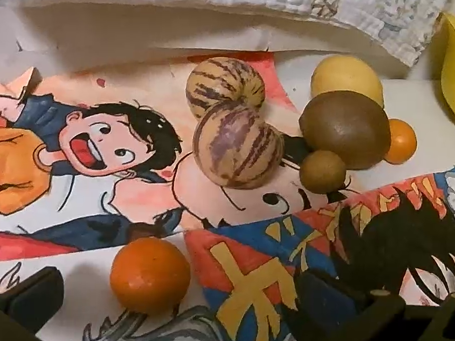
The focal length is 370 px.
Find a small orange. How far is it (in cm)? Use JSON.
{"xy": [149, 275], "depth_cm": 14.6}
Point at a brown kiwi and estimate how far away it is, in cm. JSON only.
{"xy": [345, 129], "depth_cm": 22.2}
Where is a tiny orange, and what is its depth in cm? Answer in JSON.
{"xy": [400, 141], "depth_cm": 24.2}
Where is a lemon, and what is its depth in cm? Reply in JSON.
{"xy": [346, 79], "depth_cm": 25.6}
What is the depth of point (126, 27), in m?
0.237
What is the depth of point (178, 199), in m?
0.209
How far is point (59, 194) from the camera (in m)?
0.201
